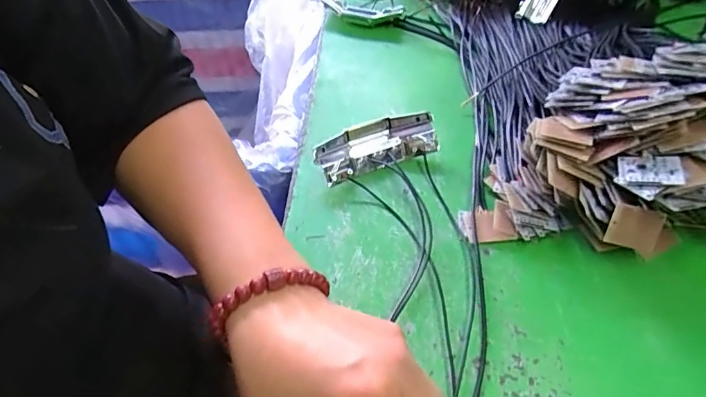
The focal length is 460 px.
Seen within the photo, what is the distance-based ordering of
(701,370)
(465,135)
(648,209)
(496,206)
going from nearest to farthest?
(701,370)
(648,209)
(496,206)
(465,135)

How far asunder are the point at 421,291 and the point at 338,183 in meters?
0.107

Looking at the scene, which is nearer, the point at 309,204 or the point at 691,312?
the point at 691,312

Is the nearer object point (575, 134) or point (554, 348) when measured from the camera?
point (554, 348)

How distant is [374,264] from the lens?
1.008 feet

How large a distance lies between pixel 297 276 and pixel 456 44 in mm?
354

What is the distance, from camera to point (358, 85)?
1.463 ft

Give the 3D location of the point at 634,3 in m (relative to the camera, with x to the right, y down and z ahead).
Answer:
(0.274, -0.190, 0.450)

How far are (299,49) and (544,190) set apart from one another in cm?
42.8

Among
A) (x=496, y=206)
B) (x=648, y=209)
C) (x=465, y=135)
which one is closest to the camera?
(x=648, y=209)

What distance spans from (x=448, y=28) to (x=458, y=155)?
0.670ft

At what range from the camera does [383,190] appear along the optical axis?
35.4cm

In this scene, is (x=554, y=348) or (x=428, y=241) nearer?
(x=554, y=348)

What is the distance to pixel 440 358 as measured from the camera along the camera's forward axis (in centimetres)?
26.2

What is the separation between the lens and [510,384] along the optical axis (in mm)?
249

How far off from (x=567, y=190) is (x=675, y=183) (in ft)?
0.187

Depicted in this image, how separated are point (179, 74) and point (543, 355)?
0.949 ft

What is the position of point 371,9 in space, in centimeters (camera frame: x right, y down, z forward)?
(2.1, -22.0, 53.6)

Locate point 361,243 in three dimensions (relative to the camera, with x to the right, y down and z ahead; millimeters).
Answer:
(6, 31, 319)

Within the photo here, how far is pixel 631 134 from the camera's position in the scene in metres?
0.286

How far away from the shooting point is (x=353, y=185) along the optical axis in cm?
35.2

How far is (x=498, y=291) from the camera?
28.8cm

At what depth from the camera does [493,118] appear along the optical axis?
0.399 m
